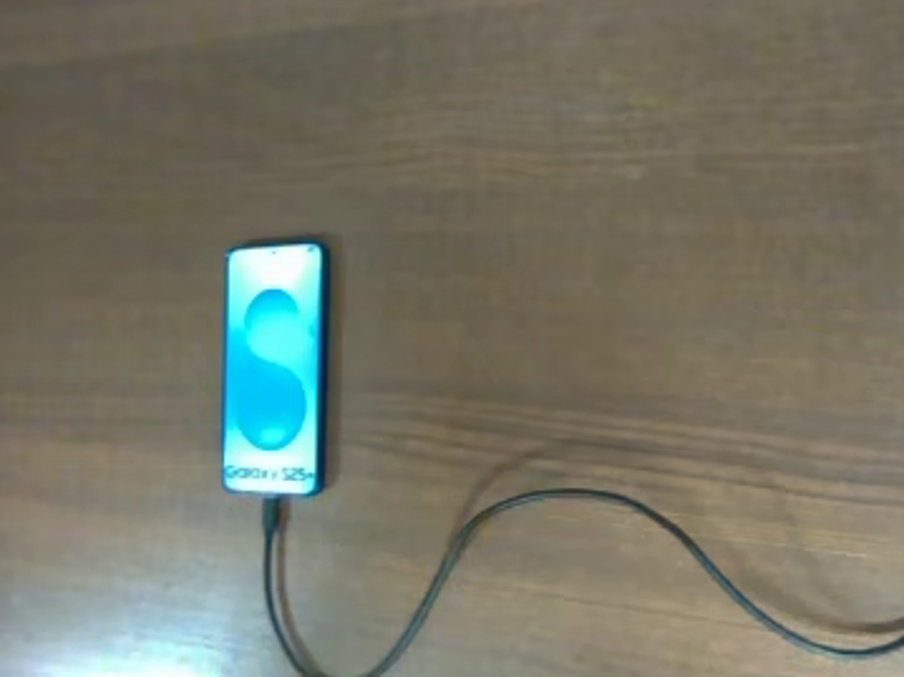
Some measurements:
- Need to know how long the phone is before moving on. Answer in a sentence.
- My estimate is 0.160 m.
